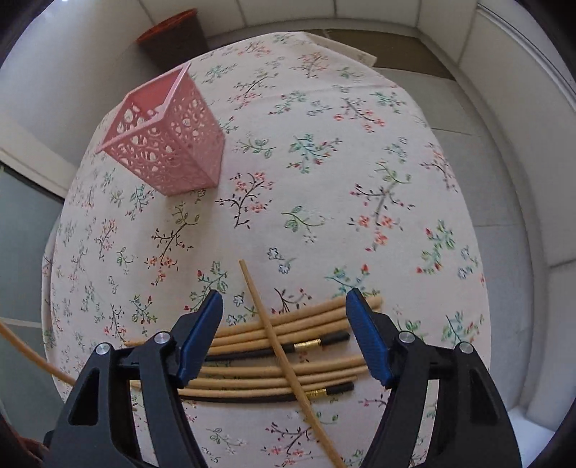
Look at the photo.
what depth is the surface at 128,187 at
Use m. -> 0.232 metres.
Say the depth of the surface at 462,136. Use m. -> 0.449 metres.
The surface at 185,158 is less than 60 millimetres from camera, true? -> No.
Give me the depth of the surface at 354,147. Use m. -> 0.192 metres.
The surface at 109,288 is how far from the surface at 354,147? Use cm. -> 31.0 centimetres.
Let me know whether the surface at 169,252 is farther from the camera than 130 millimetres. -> Yes.
